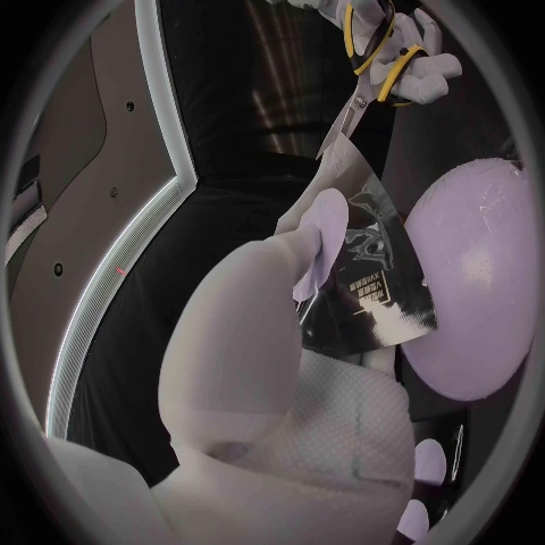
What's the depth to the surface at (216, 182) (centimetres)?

About 139.0 centimetres.

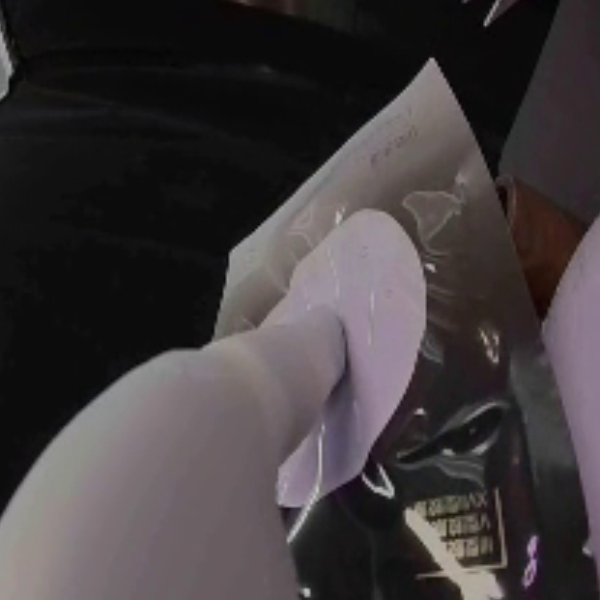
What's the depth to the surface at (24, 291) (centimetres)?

About 76.7 centimetres.

